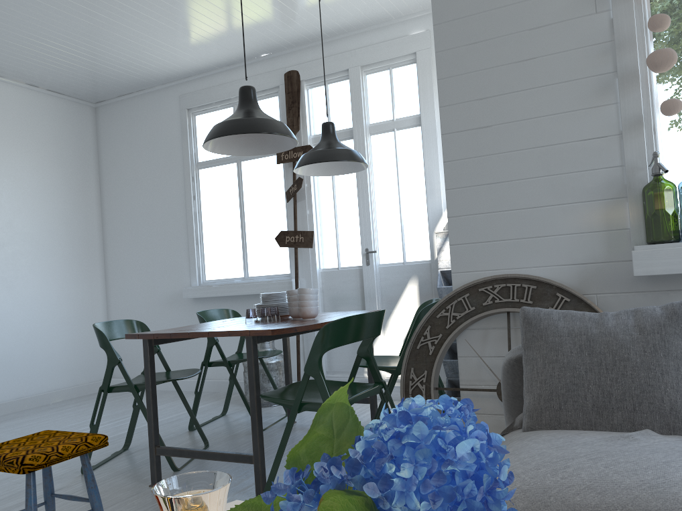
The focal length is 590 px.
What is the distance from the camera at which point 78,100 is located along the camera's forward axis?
7.47m

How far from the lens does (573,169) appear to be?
114 inches

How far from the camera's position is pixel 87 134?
24.9 ft

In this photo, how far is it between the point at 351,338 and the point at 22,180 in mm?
5401

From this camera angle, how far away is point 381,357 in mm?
4383

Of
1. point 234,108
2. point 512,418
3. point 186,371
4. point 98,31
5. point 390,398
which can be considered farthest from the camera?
point 234,108

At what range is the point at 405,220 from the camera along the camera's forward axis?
19.2 feet

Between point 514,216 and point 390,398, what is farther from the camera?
point 390,398

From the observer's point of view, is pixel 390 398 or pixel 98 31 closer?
pixel 390 398

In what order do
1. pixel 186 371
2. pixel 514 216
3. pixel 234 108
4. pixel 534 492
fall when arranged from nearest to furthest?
1. pixel 534 492
2. pixel 514 216
3. pixel 186 371
4. pixel 234 108

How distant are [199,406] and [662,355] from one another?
187 inches

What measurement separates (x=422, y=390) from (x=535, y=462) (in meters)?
1.19

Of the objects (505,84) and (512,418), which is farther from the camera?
(505,84)

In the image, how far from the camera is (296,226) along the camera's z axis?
6.12m

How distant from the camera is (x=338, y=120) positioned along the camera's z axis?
6.18m

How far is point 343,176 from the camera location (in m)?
6.15

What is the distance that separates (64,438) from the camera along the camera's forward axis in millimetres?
2579

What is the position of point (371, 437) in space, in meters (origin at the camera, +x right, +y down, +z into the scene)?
(0.02, 0.13, 0.41)

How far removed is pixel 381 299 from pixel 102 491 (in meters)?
3.16

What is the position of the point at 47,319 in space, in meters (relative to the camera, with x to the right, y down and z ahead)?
(-3.38, 0.74, 6.83)

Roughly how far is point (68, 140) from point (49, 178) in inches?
23.0

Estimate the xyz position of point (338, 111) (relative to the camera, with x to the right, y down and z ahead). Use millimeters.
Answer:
(-21, -1492, 6182)

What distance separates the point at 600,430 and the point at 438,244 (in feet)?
9.46
